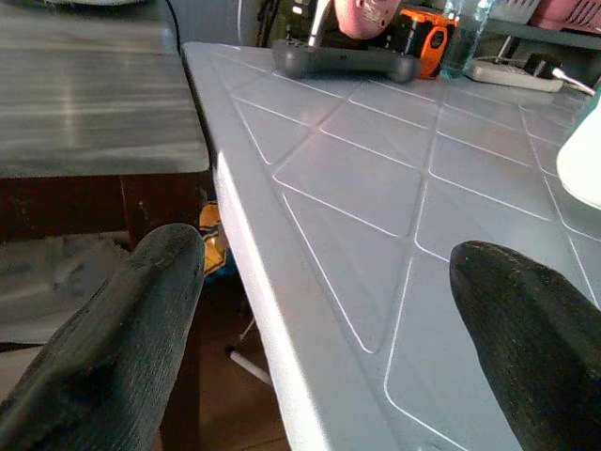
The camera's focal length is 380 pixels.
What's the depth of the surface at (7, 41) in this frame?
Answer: It's about 38.7 cm away.
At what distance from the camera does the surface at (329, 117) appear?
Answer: I'd say 38.0 cm.
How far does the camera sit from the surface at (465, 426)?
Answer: The surface at (465, 426) sits about 14.3 cm away.
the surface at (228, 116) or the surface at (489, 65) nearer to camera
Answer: The surface at (228, 116) is the nearer one.
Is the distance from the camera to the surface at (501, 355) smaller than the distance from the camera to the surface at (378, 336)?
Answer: yes
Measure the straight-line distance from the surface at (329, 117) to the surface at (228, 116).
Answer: They're about 10.1 cm apart.
